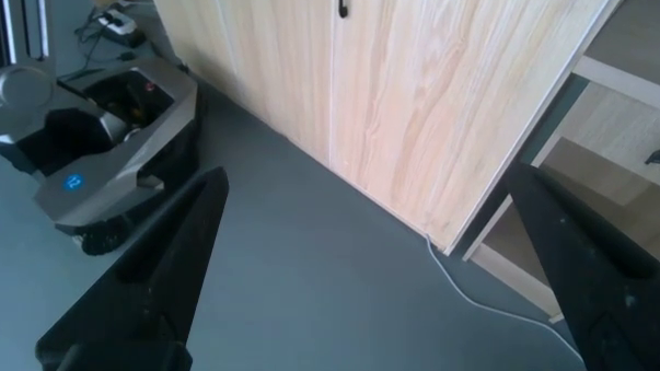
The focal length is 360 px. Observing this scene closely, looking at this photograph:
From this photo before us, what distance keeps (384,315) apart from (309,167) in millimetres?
548

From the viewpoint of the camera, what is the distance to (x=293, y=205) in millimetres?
1170

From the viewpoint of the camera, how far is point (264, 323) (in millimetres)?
948

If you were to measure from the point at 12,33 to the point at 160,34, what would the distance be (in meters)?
0.843

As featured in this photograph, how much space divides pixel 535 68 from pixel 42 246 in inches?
50.54

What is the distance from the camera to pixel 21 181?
1.166m

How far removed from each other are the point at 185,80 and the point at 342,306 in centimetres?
80.4

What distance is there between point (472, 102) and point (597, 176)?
1.330 ft

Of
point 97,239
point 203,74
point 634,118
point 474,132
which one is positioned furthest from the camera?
point 203,74

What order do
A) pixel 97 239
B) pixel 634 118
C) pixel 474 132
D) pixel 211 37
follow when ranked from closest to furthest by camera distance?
1. pixel 634 118
2. pixel 474 132
3. pixel 97 239
4. pixel 211 37

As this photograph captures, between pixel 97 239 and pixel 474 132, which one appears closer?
pixel 474 132

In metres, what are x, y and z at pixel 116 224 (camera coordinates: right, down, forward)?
(-0.561, 0.106, 0.957)

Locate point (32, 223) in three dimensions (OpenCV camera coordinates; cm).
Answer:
(-88.2, 11.3, 107.7)

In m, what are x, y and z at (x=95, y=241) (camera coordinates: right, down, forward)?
(-0.600, 0.145, 0.931)

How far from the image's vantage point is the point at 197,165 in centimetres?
117.6

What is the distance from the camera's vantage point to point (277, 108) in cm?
110.8

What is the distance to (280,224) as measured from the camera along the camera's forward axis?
112.7 centimetres

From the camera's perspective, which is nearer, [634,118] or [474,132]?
[634,118]

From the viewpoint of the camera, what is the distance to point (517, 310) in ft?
3.287

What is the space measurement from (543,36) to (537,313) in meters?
0.800

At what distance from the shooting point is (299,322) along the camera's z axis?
95.3 centimetres

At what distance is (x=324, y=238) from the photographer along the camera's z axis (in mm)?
1103
